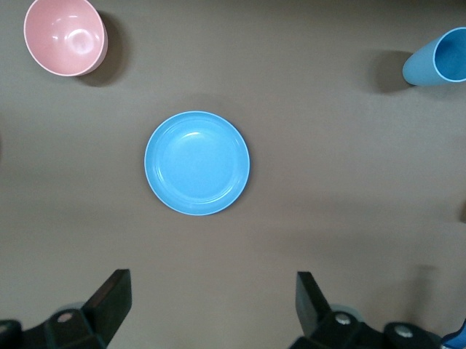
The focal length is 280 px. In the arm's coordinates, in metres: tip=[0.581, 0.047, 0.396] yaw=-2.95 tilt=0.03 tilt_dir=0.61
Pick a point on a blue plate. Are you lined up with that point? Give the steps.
Blue plate: at (196, 162)
Going straight down, the gripper lands at: (232, 181)
Gap right in the picture ≈ -0.069 m
Gap up in the picture ≈ 0.036 m
Picture right, in the arm's axes = (cos(yaw), sin(yaw)) = (cos(-2.95), sin(-2.95)) = (-0.982, -0.190)
Picture up, in the arm's axes = (-sin(yaw), cos(yaw)) = (0.190, -0.982)
Move = gap right · picture right + gap up · picture up = -0.069 · (-0.982, -0.190) + 0.036 · (0.190, -0.982) = (0.075, -0.022) m
Goal = tip + move = (0.581, 0.047) + (0.075, -0.022) = (0.656, 0.025) m
Length of the move = √(0.075² + (-0.022)²) = 0.078 m
Lined up (within 0.02 m)? 0.078 ≥ 0.02, so no
